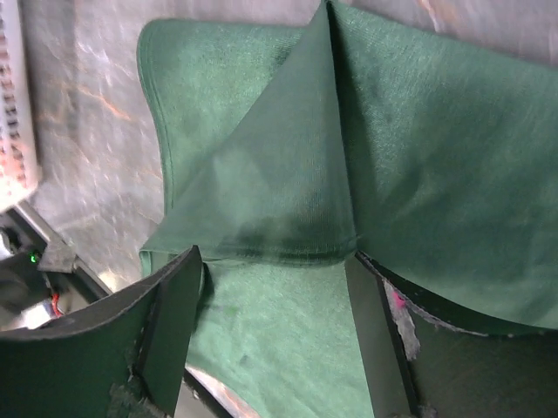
Relative to the end effector, the cloth at (345, 134) falls on the right.
The cloth at (345, 134) lies ahead of the gripper tips, along the gripper axis, by 28 mm.
